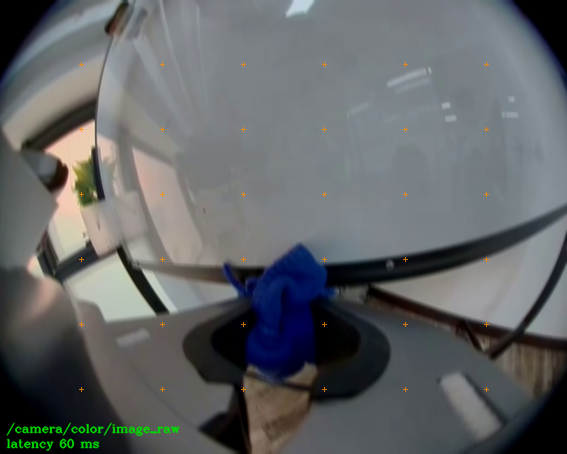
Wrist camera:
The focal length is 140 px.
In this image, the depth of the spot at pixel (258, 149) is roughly 7.2 cm.
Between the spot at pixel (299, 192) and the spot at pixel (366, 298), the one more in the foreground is the spot at pixel (299, 192).
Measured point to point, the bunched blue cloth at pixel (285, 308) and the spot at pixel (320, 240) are 5.3 cm apart.
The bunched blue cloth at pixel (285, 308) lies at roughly 8.8 cm from the camera.
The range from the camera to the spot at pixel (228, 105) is 6.6 cm.
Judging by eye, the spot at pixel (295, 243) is 8.8 cm from the camera.
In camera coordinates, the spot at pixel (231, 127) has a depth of 7.1 cm.
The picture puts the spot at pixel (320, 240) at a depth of 8.2 cm.
